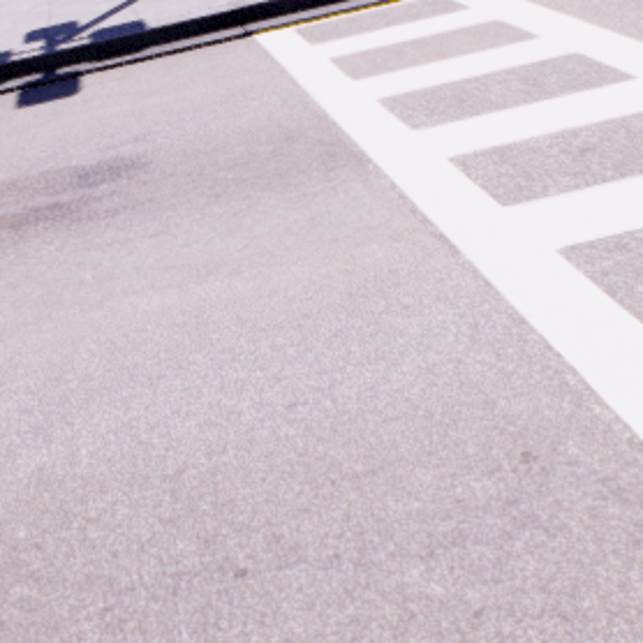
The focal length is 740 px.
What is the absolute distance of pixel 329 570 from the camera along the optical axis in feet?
9.77

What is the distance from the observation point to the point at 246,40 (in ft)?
28.8

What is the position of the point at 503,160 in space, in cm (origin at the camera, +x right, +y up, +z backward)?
(123, 117, -555)

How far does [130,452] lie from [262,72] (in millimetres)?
5366

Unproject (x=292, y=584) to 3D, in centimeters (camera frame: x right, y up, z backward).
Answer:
(-14, -98, -294)

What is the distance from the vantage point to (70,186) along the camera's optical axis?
5.96 metres

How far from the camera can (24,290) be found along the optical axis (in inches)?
185

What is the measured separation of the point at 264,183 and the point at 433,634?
3647 millimetres

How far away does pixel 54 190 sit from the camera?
5.92 metres

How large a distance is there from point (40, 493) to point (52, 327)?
1.33m

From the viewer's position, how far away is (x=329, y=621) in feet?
9.25

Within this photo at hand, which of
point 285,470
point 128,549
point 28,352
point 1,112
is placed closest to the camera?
point 128,549

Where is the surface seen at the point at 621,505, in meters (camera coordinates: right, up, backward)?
(1.08, -0.67, -3.18)

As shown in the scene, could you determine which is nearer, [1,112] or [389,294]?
[389,294]

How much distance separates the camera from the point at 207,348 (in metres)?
4.09

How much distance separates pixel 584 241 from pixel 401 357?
1449 mm

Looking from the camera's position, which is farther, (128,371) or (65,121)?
(65,121)

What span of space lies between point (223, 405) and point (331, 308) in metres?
0.93

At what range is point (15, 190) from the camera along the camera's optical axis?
600 cm

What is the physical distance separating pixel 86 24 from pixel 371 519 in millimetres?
8732

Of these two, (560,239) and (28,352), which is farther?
(560,239)

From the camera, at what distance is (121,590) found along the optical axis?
292 cm

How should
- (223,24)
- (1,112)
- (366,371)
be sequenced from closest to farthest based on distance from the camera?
1. (366,371)
2. (1,112)
3. (223,24)
